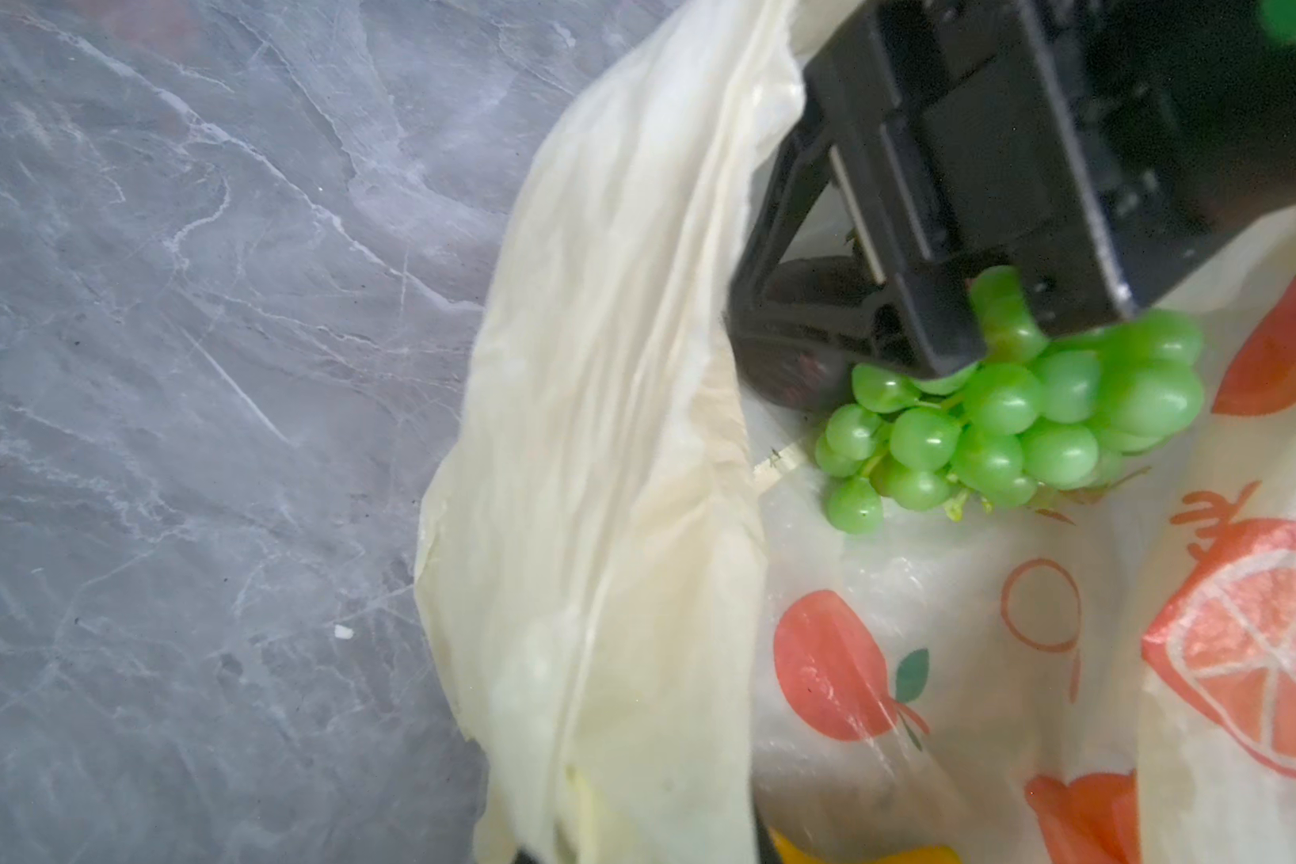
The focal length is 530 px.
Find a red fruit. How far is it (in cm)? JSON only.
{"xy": [830, 663], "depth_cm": 17.8}
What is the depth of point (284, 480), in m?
0.184
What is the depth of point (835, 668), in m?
0.177
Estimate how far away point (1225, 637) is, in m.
0.120
